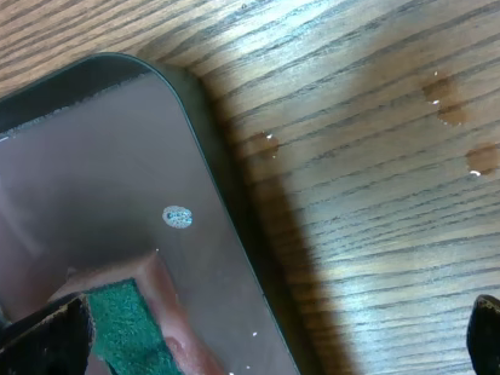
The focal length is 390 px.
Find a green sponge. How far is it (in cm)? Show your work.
Location: (130, 346)
Opposite edges: (104, 358), (159, 330)
Apparent size = √((159 − 104)² + (358 − 330)²) = 62 px
Actual size ≈ 3.1 cm
Depth = focal length × actual size ÷ apparent size = 390 × 3.1 ÷ 62 = 19.5 cm
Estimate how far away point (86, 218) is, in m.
0.196
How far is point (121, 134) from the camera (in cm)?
17.8
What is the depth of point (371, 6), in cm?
14.5
